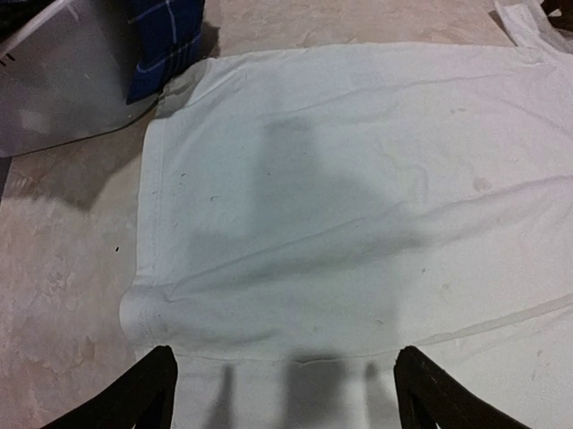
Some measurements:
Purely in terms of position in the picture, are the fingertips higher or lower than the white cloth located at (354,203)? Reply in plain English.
In the picture, the fingertips appear lower than the white cloth located at (354,203).

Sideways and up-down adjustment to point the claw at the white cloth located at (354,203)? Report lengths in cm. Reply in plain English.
The planar move that aligns the end effector with the white cloth located at (354,203) is 4.8 centimetres right and 0.5 centimetres up.

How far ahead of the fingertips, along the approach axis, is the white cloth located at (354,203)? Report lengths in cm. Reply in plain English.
In the gripper's forward direction, the gap from the tips to the white cloth located at (354,203) measures 12.7 centimetres.

